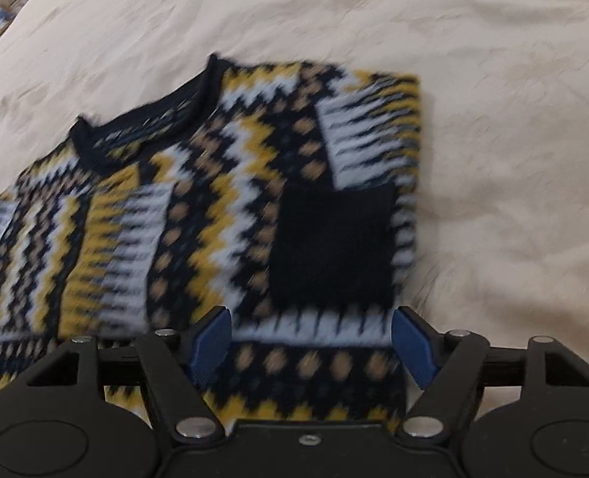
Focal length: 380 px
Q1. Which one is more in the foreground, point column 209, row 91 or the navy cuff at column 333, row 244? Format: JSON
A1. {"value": "navy cuff at column 333, row 244"}

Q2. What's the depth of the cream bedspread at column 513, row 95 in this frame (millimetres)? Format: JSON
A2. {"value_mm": 196}

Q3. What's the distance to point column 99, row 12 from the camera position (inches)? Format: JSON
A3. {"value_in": 20.1}

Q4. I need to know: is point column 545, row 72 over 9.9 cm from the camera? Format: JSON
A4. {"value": true}

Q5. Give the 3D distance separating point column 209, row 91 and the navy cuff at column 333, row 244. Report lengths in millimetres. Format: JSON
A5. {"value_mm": 166}

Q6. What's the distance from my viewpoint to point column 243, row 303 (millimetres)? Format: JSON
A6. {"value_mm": 197}

